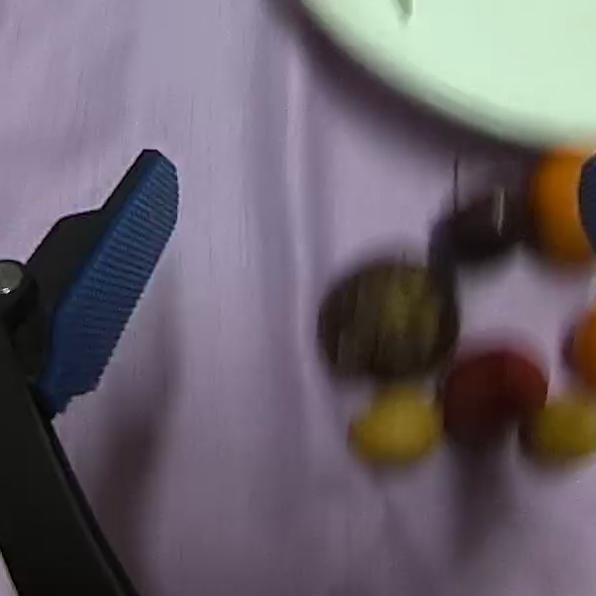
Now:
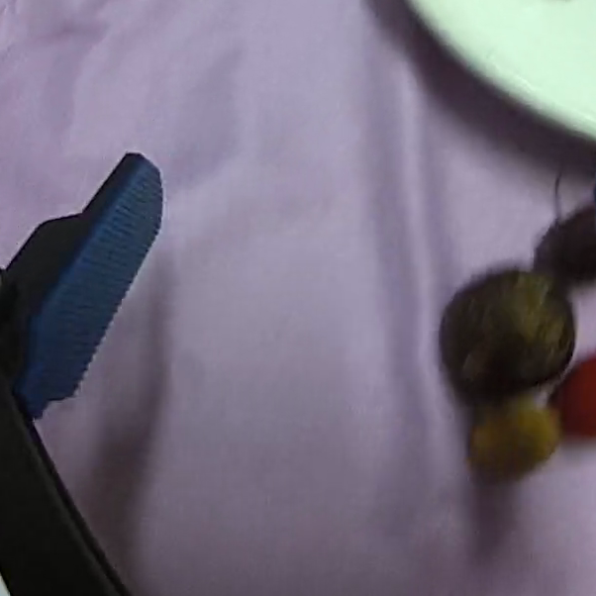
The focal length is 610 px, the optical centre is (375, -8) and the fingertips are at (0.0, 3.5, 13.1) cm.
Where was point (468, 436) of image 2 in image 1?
[345, 424]
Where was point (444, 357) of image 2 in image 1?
[321, 344]
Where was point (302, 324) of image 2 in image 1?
[181, 306]
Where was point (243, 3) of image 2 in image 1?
out of view
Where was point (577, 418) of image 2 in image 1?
[458, 412]
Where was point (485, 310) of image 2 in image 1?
[358, 297]
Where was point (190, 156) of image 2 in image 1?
[80, 139]
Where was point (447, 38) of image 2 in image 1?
[335, 23]
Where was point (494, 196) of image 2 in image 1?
[383, 181]
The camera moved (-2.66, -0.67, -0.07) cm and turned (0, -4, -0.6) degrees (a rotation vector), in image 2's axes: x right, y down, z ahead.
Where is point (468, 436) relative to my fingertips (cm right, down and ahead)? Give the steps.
Match in image 1: (345, 424)
Lens distortion: too large to triangulate
Estimated depth ≈ 14.5 cm
Right of the camera ≈ 2.8 cm
Down from the camera ≈ 13.2 cm
Offset = (right, down, depth) - fingertips = (2.8, 13.2, 14.5) - (0.0, 3.5, 13.1) = (2.8, 9.7, 1.4) cm
Between the fingers? no
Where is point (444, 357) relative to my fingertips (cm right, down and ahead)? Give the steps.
Match in image 1: (321, 344)
Lens distortion: too large to triangulate
Estimated depth ≈ 16.0 cm
Right of the camera ≈ 2.1 cm
Down from the camera ≈ 11.1 cm
Offset = (right, down, depth) - fingertips = (2.1, 11.1, 16.0) - (0.0, 3.5, 13.1) = (2.1, 7.6, 2.9) cm
Between the fingers? no
